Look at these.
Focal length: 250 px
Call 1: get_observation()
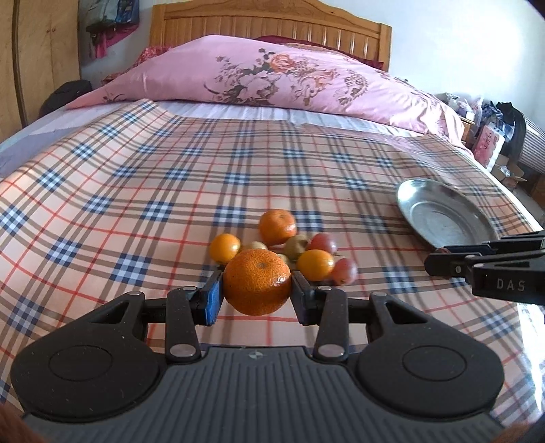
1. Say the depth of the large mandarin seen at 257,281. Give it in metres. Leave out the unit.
0.128
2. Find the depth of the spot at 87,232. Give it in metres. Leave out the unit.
0.271
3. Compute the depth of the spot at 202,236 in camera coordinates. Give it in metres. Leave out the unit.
0.295
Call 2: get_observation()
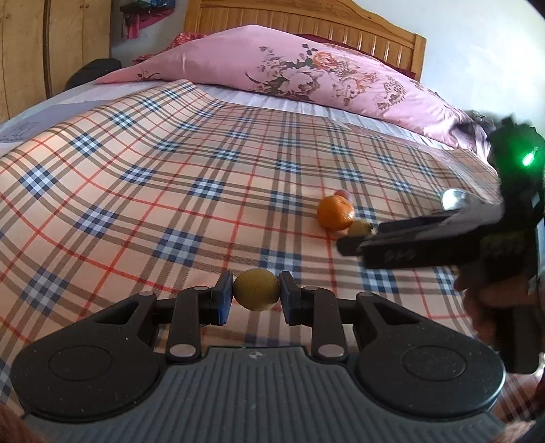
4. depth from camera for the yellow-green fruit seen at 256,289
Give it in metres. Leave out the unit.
0.133
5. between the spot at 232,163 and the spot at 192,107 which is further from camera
spot at 192,107
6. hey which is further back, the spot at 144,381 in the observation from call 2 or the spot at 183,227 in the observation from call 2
spot at 183,227 in the observation from call 2
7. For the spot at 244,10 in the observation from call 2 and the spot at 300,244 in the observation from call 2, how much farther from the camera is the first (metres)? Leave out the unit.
1.227
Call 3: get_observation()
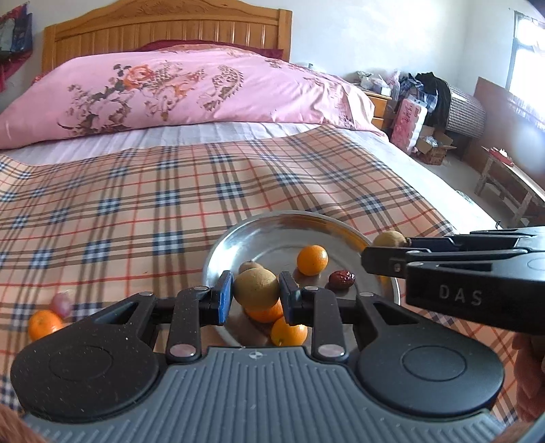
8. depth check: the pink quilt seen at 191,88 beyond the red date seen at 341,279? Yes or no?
Yes.
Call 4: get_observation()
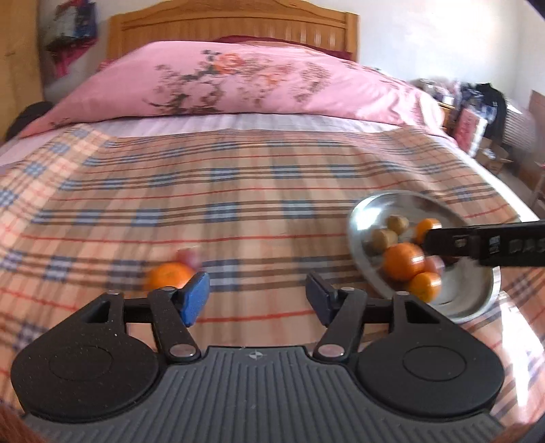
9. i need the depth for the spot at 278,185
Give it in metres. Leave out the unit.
0.374
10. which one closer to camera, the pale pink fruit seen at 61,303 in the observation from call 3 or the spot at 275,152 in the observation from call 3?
pale pink fruit seen at 61,303 in the observation from call 3
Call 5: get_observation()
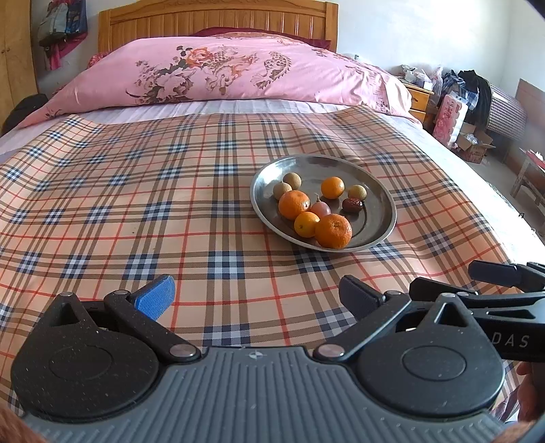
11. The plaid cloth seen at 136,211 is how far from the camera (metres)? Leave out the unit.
0.340
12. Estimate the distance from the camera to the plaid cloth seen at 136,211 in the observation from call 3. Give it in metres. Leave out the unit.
0.345
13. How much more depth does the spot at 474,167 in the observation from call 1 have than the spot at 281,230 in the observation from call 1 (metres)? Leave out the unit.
0.193
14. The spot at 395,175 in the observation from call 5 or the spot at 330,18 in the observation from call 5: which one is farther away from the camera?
spot at 330,18 in the observation from call 5
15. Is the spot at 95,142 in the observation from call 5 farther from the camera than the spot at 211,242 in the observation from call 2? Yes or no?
Yes.
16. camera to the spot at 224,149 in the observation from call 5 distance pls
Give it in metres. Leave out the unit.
0.482
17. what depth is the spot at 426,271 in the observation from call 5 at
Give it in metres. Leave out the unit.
0.261
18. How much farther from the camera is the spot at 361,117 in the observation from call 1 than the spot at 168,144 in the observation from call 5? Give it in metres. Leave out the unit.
0.308
